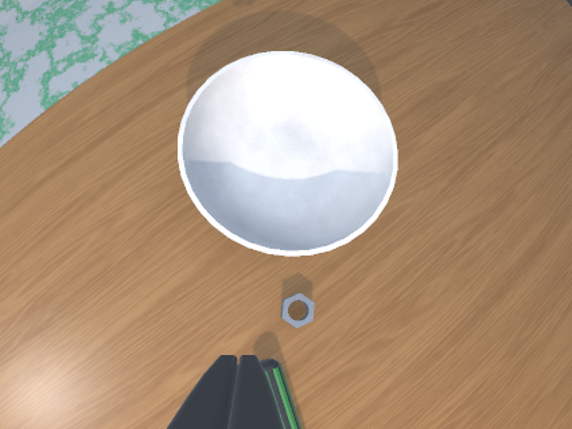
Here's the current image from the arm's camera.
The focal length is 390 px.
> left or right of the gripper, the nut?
Right.
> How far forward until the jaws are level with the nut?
122 millimetres.
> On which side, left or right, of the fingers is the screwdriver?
Right.
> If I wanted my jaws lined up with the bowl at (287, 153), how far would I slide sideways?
Right by 19 millimetres.
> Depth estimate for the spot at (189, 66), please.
266 millimetres.
